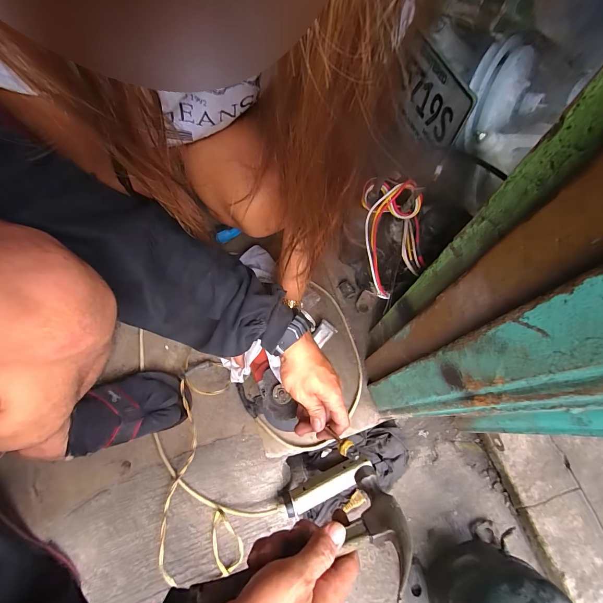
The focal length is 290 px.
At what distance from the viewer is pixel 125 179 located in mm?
270

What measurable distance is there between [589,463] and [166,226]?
2.818ft

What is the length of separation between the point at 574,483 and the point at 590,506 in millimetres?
43

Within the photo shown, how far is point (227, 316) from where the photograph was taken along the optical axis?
353 mm

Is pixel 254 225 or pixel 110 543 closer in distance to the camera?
pixel 254 225

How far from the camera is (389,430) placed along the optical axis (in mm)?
583

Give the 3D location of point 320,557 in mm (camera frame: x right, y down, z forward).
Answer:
(16, 215, 244)

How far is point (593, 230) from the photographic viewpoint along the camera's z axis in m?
0.14

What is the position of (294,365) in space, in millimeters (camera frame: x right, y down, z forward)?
(-9, 82, 374)

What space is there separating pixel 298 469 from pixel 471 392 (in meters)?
0.45

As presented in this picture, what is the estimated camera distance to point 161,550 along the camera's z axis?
1.502 feet

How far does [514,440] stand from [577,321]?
0.59m

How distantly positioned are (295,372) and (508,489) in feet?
1.76

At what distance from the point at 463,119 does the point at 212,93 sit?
0.34m

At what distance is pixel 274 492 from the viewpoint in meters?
0.52

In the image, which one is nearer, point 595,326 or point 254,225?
point 595,326

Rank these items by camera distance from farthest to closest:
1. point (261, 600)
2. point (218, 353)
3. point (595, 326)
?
point (218, 353), point (261, 600), point (595, 326)

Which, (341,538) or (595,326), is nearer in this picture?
(595,326)

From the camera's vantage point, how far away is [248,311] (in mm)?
348

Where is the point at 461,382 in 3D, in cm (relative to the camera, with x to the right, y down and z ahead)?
(14.4, 7.3, 26.1)

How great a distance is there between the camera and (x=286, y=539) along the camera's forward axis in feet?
0.90

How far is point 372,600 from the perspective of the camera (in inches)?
20.40

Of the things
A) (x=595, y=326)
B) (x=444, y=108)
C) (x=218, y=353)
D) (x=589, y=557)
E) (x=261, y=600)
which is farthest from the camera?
(x=589, y=557)
